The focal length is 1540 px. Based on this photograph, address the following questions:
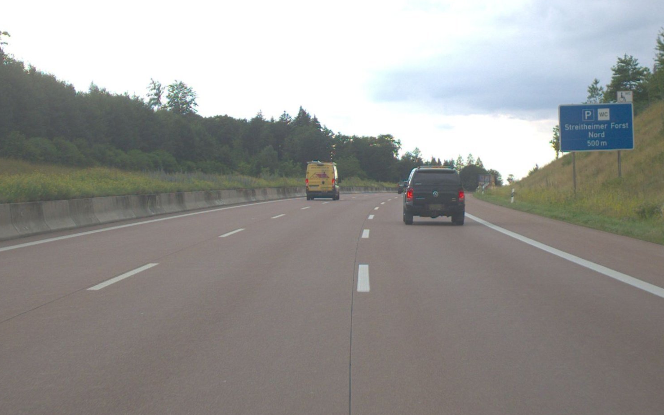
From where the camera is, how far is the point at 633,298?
19.2 meters

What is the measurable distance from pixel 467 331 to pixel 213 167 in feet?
209

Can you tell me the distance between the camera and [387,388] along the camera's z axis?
1093 cm

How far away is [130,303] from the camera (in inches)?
691

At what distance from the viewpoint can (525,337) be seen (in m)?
14.4

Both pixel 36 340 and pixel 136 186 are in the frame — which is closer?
pixel 36 340

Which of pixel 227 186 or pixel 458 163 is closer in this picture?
pixel 458 163

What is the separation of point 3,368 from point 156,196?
4486 cm

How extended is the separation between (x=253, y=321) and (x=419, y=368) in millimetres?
3994

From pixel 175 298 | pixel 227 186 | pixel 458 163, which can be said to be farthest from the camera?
pixel 227 186

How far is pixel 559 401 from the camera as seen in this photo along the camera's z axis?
34.3 feet

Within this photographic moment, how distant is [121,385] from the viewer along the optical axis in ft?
36.0

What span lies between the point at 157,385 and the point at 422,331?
4438 mm

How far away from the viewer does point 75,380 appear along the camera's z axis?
11187 millimetres

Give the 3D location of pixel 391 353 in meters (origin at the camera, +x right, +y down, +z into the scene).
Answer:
(0.50, 1.23, 13.01)

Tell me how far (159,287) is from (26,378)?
8.81 meters

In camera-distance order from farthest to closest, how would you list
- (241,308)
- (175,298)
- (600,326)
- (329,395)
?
(175,298)
(241,308)
(600,326)
(329,395)

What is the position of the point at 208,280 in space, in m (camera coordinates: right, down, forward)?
(-1.72, 1.01, 21.44)

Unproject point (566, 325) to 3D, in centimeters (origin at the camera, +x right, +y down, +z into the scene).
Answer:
(238, 119, 1566)

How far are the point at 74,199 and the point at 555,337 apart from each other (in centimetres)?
2915

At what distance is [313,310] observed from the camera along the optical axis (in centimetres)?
1702

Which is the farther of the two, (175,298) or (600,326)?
(175,298)

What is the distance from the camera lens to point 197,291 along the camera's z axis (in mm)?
19415
